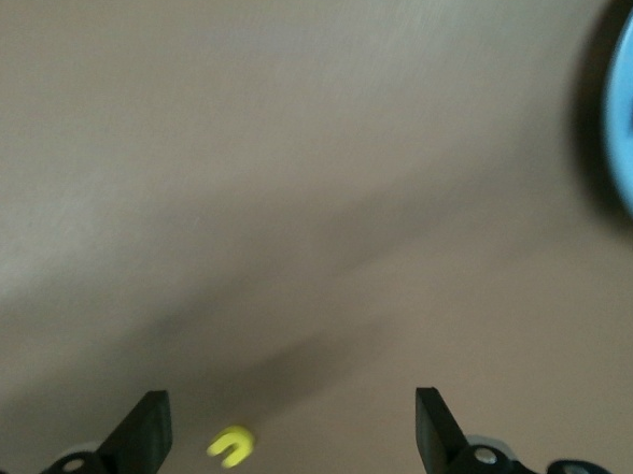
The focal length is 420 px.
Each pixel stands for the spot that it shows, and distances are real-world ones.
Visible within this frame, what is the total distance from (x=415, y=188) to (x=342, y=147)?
0.05 m

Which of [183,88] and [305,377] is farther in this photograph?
[305,377]

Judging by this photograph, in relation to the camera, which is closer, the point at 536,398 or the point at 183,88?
the point at 183,88

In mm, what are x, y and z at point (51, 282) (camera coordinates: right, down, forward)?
(-164, 28, 257)

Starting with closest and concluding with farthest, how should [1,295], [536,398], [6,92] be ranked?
[6,92]
[1,295]
[536,398]

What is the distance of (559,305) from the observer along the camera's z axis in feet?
0.88

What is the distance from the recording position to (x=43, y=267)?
0.837ft

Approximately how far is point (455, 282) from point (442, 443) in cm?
16.1

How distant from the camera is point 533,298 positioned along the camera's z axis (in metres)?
0.27

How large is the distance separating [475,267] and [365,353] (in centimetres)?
9.0

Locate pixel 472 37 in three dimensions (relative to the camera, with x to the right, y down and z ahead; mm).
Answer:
(85, -110, 227)

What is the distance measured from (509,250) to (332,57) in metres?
0.16

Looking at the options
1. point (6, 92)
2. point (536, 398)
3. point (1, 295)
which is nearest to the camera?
point (6, 92)

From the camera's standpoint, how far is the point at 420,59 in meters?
0.23

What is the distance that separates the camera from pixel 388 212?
9.86 inches

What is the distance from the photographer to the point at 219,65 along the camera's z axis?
22.9cm

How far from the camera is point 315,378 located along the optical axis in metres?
0.28

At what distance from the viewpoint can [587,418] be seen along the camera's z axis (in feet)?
0.95

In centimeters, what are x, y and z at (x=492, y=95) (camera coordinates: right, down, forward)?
(10.0, -8.0, 23.4)

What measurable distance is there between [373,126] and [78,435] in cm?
28.5

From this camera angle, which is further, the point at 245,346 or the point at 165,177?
the point at 245,346

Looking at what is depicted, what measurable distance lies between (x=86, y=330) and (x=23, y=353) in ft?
0.15

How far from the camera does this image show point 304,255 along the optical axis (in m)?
0.26
